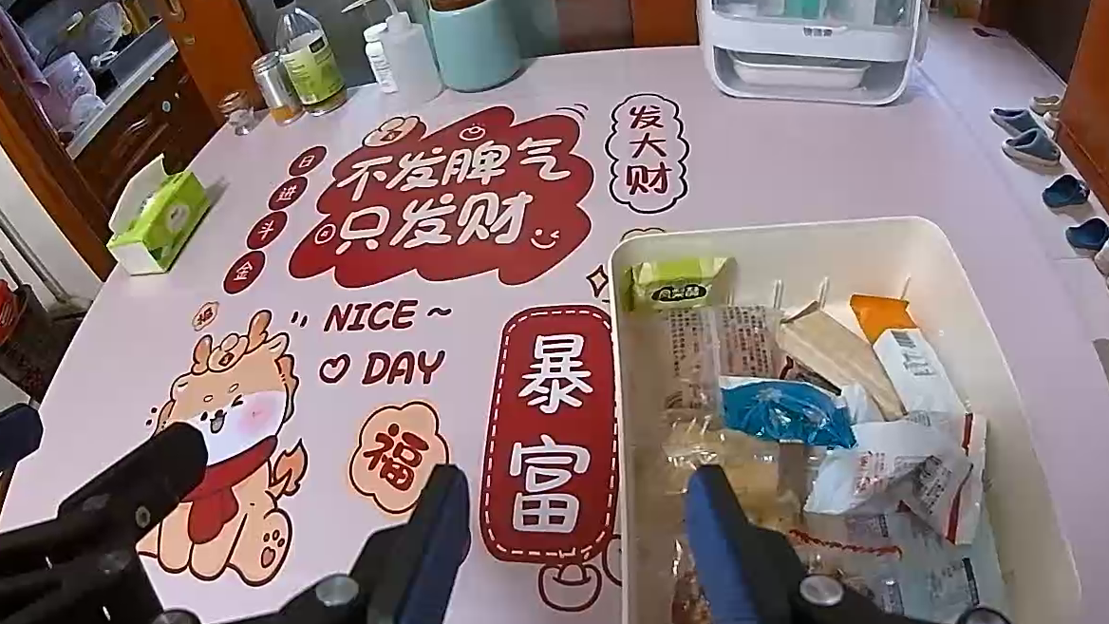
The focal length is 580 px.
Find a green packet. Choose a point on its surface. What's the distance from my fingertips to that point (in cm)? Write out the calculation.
Where the fingertips would meet: at (580, 486), depth ≈ 12.9 cm
Green packet: at (687, 279), depth ≈ 38.5 cm
Ahead = object depth - fingertip depth = 38.5 - 12.9 = 25.6 cm
Right of the fingertips ≈ 7.4 cm
Down from the fingertips ≈ -6.8 cm
Distance = √(ahead² + right² + down²) = √(25.6² + 7.4² + (-6.8)²) = 27.5 cm
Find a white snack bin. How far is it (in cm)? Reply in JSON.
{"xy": [904, 258], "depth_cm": 38.5}
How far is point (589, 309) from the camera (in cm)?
47.0
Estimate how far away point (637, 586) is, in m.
0.270
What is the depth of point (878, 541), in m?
0.290
